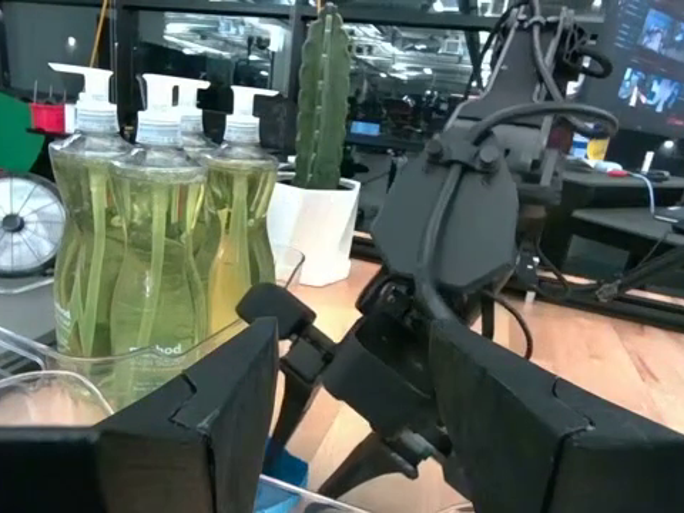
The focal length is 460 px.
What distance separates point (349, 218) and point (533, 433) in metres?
0.607

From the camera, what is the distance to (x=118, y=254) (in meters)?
0.316

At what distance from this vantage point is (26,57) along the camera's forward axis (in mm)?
3921

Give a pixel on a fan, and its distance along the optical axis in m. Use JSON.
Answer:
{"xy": [4, 227], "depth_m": 2.336}

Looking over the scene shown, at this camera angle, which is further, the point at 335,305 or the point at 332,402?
the point at 335,305

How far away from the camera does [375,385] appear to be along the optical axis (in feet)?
0.743

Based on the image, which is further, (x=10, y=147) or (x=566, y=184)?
(x=10, y=147)

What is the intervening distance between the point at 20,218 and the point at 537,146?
9.154ft

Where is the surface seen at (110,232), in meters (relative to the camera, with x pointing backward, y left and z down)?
(-0.312, 0.162, -0.016)

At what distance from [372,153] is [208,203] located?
369.6 cm

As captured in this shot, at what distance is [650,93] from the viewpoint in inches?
53.03

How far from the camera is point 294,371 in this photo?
28.3 cm

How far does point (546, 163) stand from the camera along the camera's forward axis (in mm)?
288

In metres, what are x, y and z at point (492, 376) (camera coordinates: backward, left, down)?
(-0.077, -0.024, 0.020)

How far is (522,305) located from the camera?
703mm

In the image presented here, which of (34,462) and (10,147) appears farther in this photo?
(10,147)

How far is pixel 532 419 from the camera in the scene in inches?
2.56

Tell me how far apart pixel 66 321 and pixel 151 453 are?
370 mm
